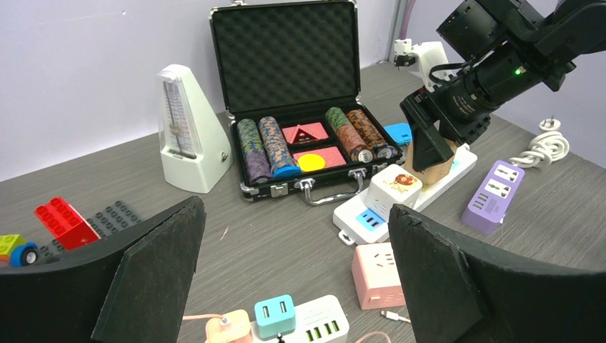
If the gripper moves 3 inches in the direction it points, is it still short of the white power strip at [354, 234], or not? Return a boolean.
true

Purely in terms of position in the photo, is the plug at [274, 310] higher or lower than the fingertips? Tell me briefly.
The plug at [274, 310] is lower in the photo.

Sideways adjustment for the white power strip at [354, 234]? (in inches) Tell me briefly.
Close to 3.1 inches right.

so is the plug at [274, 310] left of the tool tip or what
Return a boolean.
true

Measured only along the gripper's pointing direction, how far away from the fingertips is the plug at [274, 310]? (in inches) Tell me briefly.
Approx. 0.5 inches.

